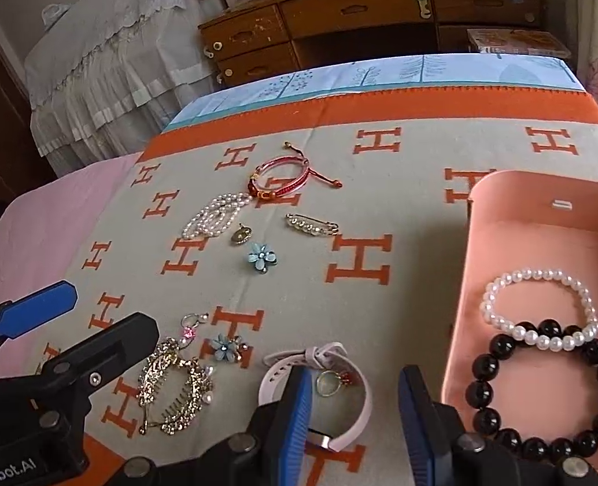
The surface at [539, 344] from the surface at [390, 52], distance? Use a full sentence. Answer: Taking depth into account, the surface at [539, 344] and the surface at [390, 52] are 1.179 meters apart.
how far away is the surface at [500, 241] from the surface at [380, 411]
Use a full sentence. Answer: The direct distance between the surface at [380, 411] and the surface at [500, 241] works out to 0.138 meters.
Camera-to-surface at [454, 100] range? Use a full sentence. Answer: The z-distance from the camera to the surface at [454, 100] is 0.350 meters.
